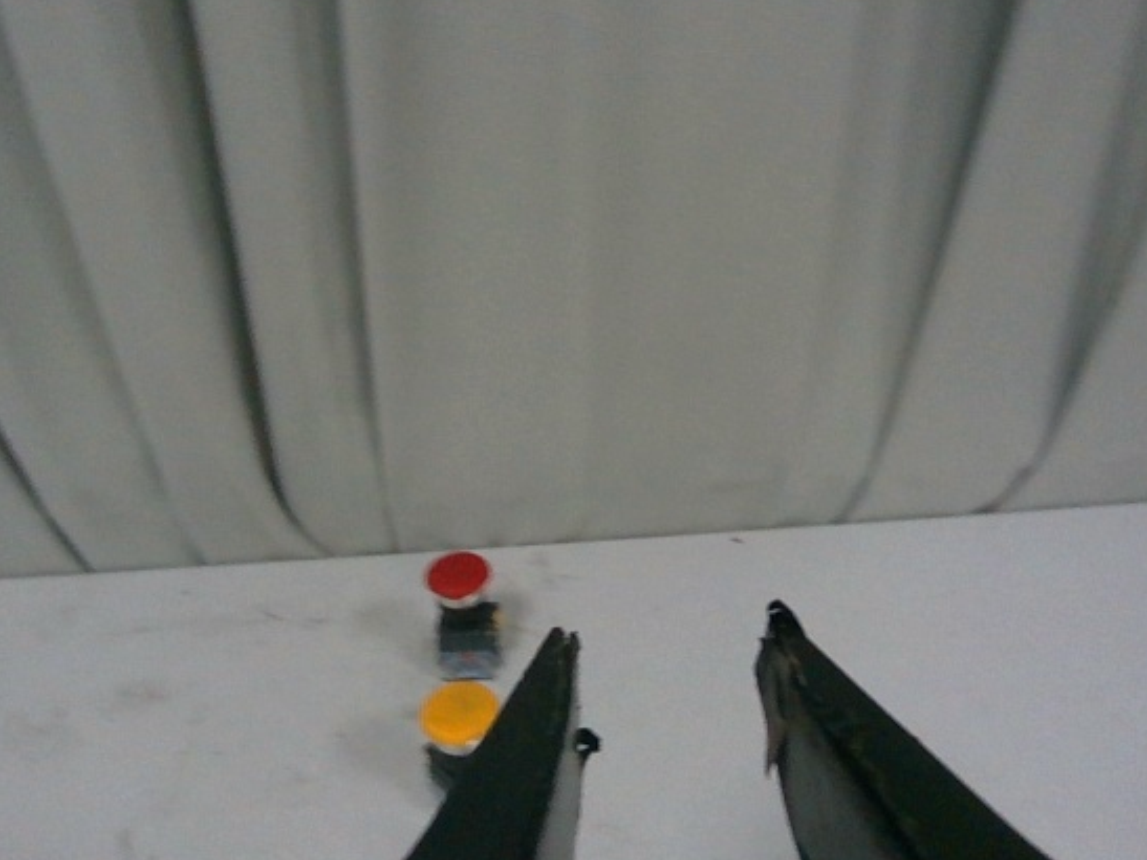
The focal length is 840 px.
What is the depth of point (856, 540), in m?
0.615
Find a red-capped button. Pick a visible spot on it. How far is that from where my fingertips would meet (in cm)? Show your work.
Where the fingertips would meet: at (632, 640), depth ≈ 10.0 cm
Red-capped button: at (456, 577), depth ≈ 47.6 cm
Forward = object depth − fingertip depth = 47.6 − 10.0 = 37.6 cm
Right of the fingertips ≈ -7.1 cm
Down from the fingertips ≈ 4.9 cm
Straight-line distance = √(forward² + right² + down²) = √(37.6² + (-7.1)² + 4.9²) = 38.6 cm
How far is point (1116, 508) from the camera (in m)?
0.639
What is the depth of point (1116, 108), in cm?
44.9
